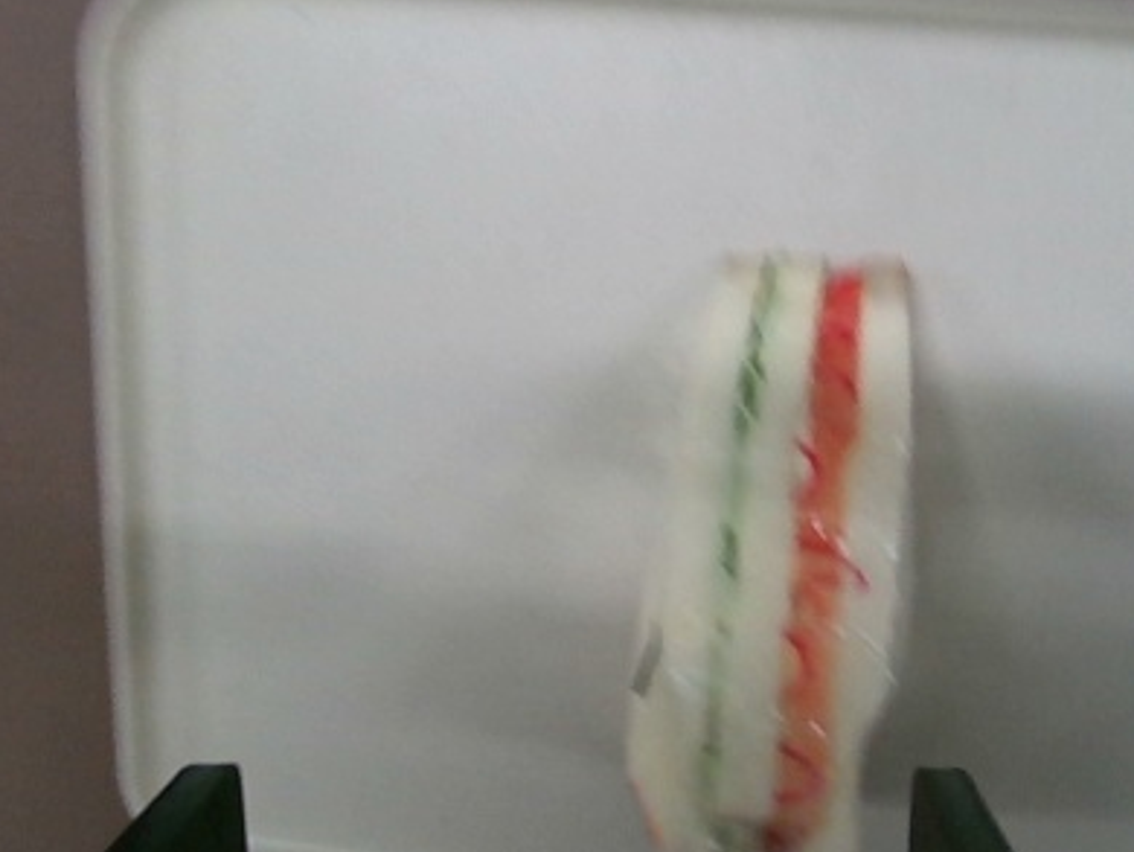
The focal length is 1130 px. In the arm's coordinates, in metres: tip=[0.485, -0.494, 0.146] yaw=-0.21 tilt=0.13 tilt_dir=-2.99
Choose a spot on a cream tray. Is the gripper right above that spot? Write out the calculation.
Cream tray: pixel (373, 292)
Where the gripper would land: (654, 598)
Gap right in the image ≈ -0.086 m
Gap up in the image ≈ 0.056 m
Image right, in the arm's axes = (cos(yaw), sin(yaw)) = (cos(-0.21), sin(-0.21)) = (0.978, -0.208)
Image up, in the arm's axes = (-sin(yaw), cos(yaw)) = (0.208, 0.978)
Move = gap right · image right + gap up · image up = -0.086 · (0.978, -0.208) + 0.056 · (0.208, 0.978) = (-0.072, 0.073) m
New position = tip + move = (0.485, -0.494) + (-0.072, 0.073) = (0.413, -0.421) m
Distance to move = √((-0.072)² + 0.073²) = 0.103 m
Lined up (within 0.02 m)? 0.103 ≥ 0.02, so no
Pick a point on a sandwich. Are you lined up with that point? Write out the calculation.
Sandwich: pixel (780, 568)
Where the gripper would land: (654, 598)
Gap right in the image ≈ 0.026 m
Gap up in the image ≈ 0.007 m
Image right, in the arm's axes = (cos(yaw), sin(yaw)) = (cos(-0.21), sin(-0.21)) = (0.978, -0.208)
Image up, in the arm's axes = (-sin(yaw), cos(yaw)) = (0.208, 0.978)
Move = gap right · image right + gap up · image up = 0.026 · (0.978, -0.208) + 0.007 · (0.208, 0.978) = (0.027, 0.001) m
New position = tip + move = (0.485, -0.494) + (0.027, 0.001) = (0.512, -0.493) m
Distance to move = √(0.027² + 0.001²) = 0.027 m
Lined up (within 0.02 m)? 0.027 ≥ 0.02, so no
